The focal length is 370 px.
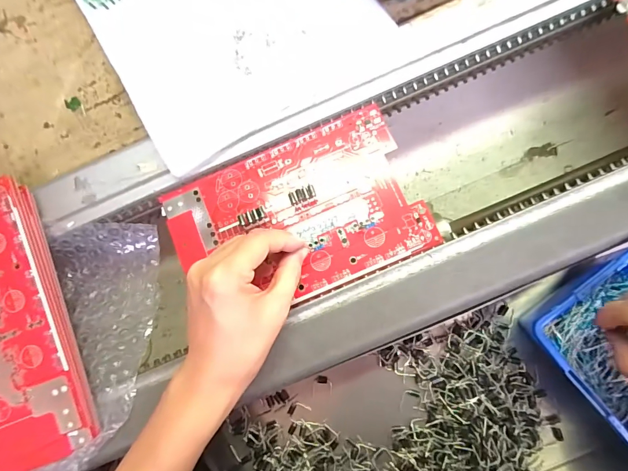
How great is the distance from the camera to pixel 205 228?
0.307 m

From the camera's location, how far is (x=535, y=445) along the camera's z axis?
302 mm

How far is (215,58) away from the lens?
1.003 ft

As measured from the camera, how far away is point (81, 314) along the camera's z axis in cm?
31.1

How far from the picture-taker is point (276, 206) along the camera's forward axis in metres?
0.305

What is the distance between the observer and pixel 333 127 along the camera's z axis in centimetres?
31.1

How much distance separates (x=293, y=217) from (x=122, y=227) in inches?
5.83

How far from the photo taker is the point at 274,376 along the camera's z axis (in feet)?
0.893

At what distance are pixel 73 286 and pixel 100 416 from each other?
0.112 meters

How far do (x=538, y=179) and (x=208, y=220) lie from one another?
0.341 meters

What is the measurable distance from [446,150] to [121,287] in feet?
1.156

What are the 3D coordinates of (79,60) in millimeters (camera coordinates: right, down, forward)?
(-209, -156, 330)

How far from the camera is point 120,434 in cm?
27.9

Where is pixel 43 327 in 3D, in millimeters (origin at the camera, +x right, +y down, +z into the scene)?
(-201, 69, 275)

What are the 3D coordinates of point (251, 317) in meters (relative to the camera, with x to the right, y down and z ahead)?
(-0.039, 0.051, 0.229)

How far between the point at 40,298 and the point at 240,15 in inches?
10.81

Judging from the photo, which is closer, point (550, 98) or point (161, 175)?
point (161, 175)

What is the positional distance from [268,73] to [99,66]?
0.158m

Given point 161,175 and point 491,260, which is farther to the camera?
point 161,175

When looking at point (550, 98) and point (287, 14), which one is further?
point (550, 98)

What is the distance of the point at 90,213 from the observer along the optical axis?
1.016 feet

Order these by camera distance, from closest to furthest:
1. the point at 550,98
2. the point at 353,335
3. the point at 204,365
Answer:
the point at 204,365 < the point at 353,335 < the point at 550,98

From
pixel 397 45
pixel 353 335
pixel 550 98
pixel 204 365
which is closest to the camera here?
pixel 204 365
